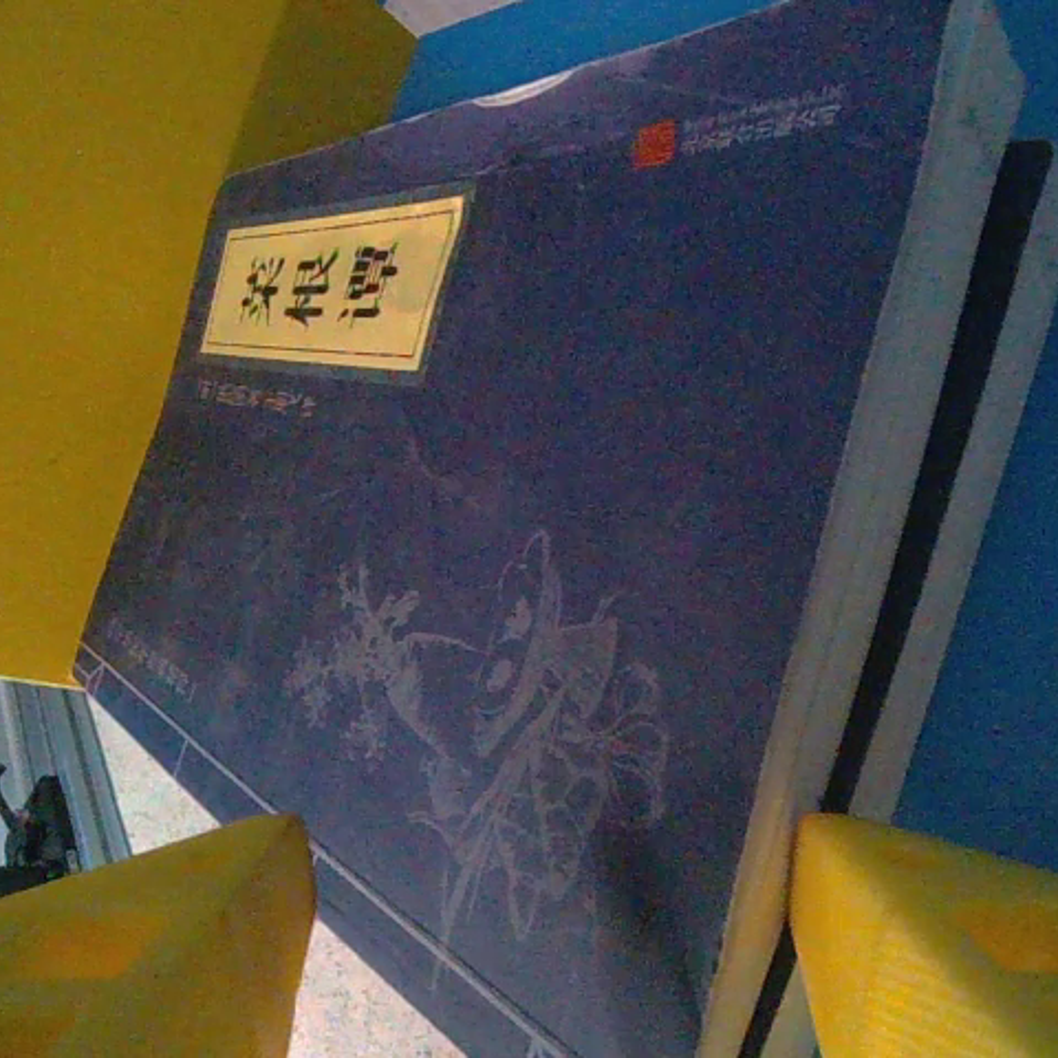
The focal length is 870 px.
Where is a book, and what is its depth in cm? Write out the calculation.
Position in the image: (497, 574)
Opposite edges: (377, 968), (657, 44)
Size in the image = √((657 - 377)² + (968 - 44)²) = 965 px
True size ≈ 12.6 cm
Depth = focal length · true size / size in the image = 870 · 12.6 / 965 = 11.4 cm
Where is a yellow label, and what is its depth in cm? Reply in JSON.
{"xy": [340, 287], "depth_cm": 15.6}
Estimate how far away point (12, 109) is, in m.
0.18
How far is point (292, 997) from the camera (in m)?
0.09
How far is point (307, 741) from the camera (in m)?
0.14
